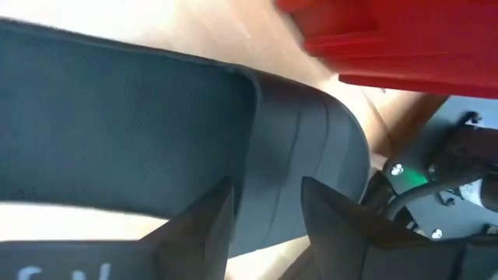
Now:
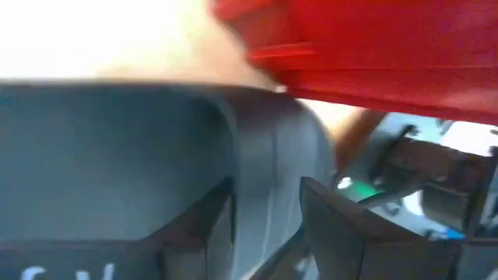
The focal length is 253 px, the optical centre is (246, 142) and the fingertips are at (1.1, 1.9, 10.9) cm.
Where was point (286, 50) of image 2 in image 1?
[344, 39]
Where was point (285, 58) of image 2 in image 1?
[341, 47]
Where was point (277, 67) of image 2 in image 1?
[332, 56]
